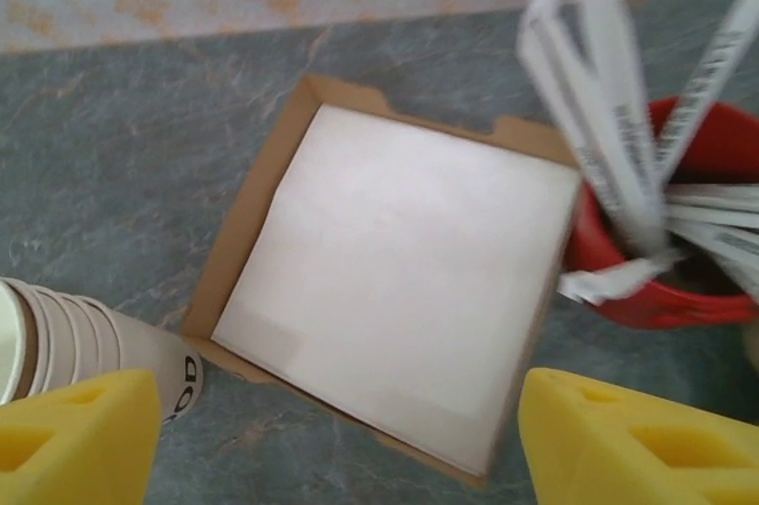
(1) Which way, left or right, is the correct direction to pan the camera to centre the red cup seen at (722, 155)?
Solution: right
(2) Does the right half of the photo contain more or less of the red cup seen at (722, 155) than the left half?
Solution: more
